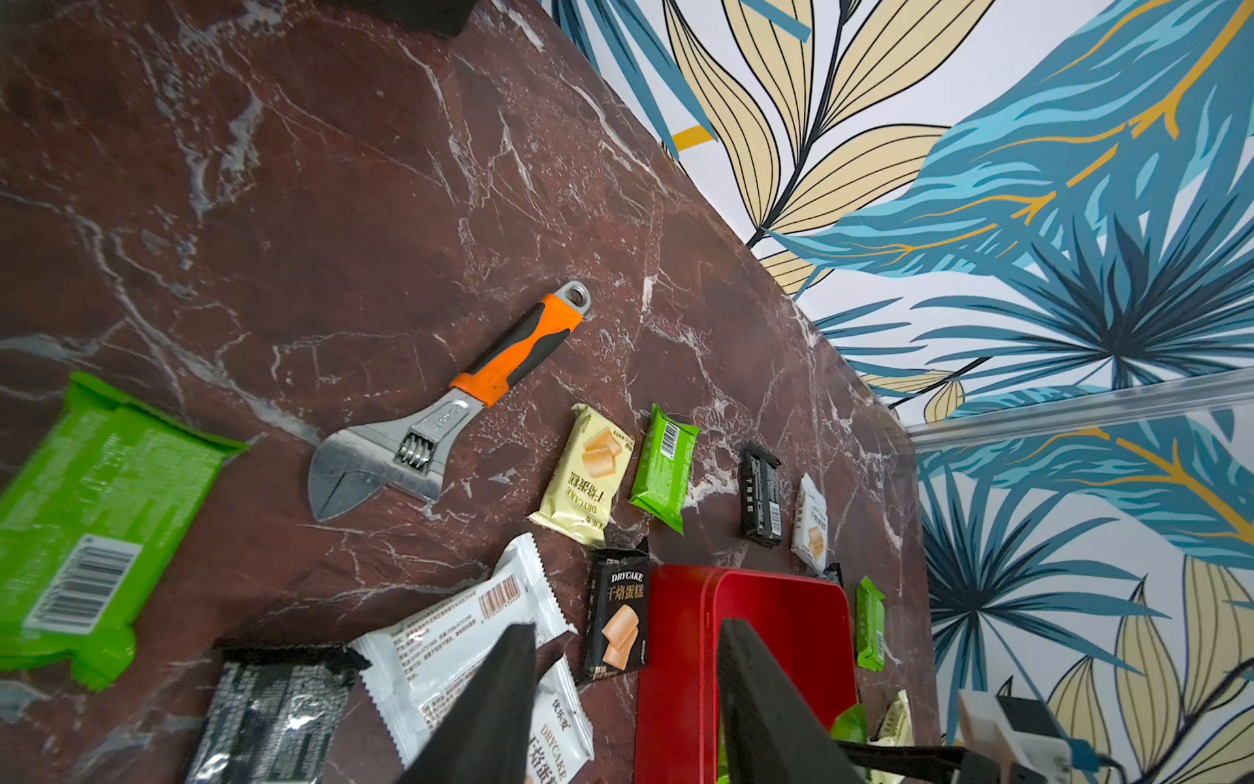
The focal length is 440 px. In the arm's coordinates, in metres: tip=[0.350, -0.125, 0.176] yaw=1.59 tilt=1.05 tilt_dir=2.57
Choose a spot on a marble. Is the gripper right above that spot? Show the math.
Marble: pixel (302, 191)
Where the gripper would land: (384, 593)
Error right in the image ≈ -0.067 m
Error up in the image ≈ 0.174 m
Image right, in the arm's axes = (cos(yaw), sin(yaw)) = (cos(1.59), sin(1.59)) = (-0.019, 1.000)
Image up, in the arm's axes = (-sin(yaw), cos(yaw)) = (-1.000, -0.019)
Move = error right × image right + error up × image up = -0.067 × (-0.019, 1.000) + 0.174 × (-1.000, -0.019) = (-0.173, -0.070) m
New position = tip + move = (0.350, -0.125) + (-0.173, -0.070) = (0.177, -0.195) m
Distance to move = √((-0.173)² + (-0.070)²) = 0.187 m
Lined up (within 0.02 m)? 0.187 ≥ 0.02, so no
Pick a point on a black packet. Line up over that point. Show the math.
Black packet: pixel (620, 567)
Where the gripper would land: (384, 593)
Error right in the image ≈ 0.126 m
Error up in the image ≈ 0.009 m
Image right, in the arm's axes = (cos(yaw), sin(yaw)) = (cos(1.59), sin(1.59)) = (-0.019, 1.000)
Image up, in the arm's axes = (-sin(yaw), cos(yaw)) = (-1.000, -0.019)
Move = error right × image right + error up × image up = 0.126 × (-0.019, 1.000) + 0.009 × (-1.000, -0.019) = (-0.011, 0.126) m
New position = tip + move = (0.350, -0.125) + (-0.011, 0.126) = (0.339, 0.001) m
Distance to move = √((-0.011)² + 0.126²) = 0.126 m
Lined up already (within 0.02 m)? 0.126 ≥ 0.02, so no
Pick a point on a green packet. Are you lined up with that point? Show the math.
Green packet: pixel (659, 491)
Where the gripper would land: (384, 593)
Error right in the image ≈ 0.168 m
Error up in the image ≈ 0.055 m
Image right, in the arm's axes = (cos(yaw), sin(yaw)) = (cos(1.59), sin(1.59)) = (-0.019, 1.000)
Image up, in the arm's axes = (-sin(yaw), cos(yaw)) = (-1.000, -0.019)
Move = error right × image right + error up × image up = 0.168 × (-0.019, 1.000) + 0.055 × (-1.000, -0.019) = (-0.058, 0.167) m
New position = tip + move = (0.350, -0.125) + (-0.058, 0.167) = (0.292, 0.042) m
Distance to move = √((-0.058)² + 0.167²) = 0.177 m
Lined up (within 0.02 m)? 0.177 ≥ 0.02, so no
